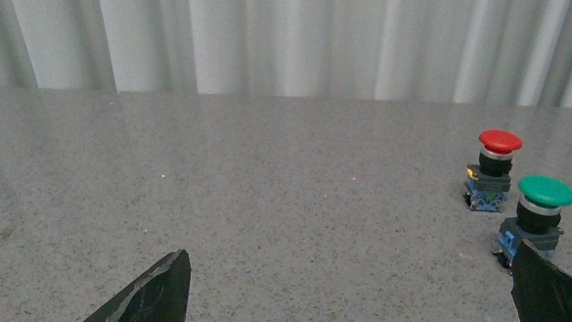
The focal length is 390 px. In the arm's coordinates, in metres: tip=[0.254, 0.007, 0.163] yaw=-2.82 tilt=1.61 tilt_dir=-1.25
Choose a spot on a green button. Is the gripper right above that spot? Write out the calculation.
Green button: at (537, 219)
Spot straight below the gripper: below the picture
Offset right in the picture ≈ 0.165 m
Offset up in the picture ≈ 0.159 m
Picture right, in the arm's axes = (cos(yaw), sin(yaw)) = (cos(-2.82), sin(-2.82)) = (-0.949, -0.316)
Picture up, in the arm's axes = (-sin(yaw), cos(yaw)) = (0.316, -0.949)
Move = offset right · picture right + offset up · picture up = 0.165 · (-0.949, -0.316) + 0.159 · (0.316, -0.949) = (-0.106, -0.203) m
Goal = tip + move = (0.254, 0.007) + (-0.106, -0.203) = (0.148, -0.196) m
Distance to move = √((-0.106)² + (-0.203)²) = 0.229 m
Lined up (within 0.02 m)? 0.229 ≥ 0.02, so no
